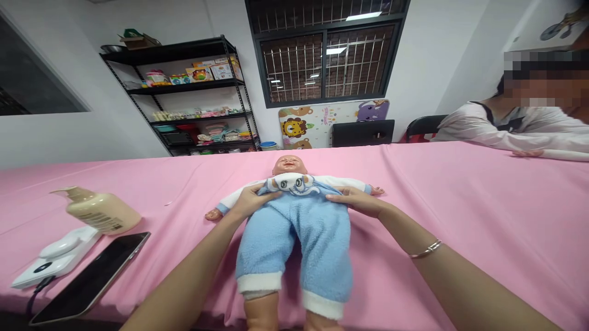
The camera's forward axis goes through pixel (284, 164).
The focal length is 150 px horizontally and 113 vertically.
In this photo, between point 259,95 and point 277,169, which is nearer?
point 277,169

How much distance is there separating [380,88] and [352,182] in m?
2.429

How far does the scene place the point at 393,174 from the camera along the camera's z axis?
19.77 inches

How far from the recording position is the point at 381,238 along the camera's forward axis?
293mm

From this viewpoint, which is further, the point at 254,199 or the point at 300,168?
the point at 300,168

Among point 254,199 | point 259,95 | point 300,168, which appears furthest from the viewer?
point 259,95

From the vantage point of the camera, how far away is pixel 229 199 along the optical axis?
0.387 m

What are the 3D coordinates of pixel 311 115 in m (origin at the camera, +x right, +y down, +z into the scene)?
(0.386, -0.946, 2.127)

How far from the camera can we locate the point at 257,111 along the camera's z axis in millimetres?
2146

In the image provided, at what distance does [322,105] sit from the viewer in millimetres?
2136

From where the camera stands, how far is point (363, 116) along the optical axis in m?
2.221

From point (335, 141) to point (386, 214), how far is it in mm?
2339

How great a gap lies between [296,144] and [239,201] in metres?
2.116

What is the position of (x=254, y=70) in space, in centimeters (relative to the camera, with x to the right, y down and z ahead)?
(-39.6, -162.6, 191.0)

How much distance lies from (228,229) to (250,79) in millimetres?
2431

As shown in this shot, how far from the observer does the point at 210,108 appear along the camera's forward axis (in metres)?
2.114

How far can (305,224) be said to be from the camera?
0.810ft

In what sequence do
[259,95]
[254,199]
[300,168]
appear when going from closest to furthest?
[254,199]
[300,168]
[259,95]

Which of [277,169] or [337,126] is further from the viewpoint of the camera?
[337,126]

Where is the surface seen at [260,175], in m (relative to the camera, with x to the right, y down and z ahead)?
(-0.096, 0.053, 0.581)

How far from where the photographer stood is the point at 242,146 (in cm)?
227.8

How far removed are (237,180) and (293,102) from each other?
2121 mm

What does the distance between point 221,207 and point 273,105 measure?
220.3cm
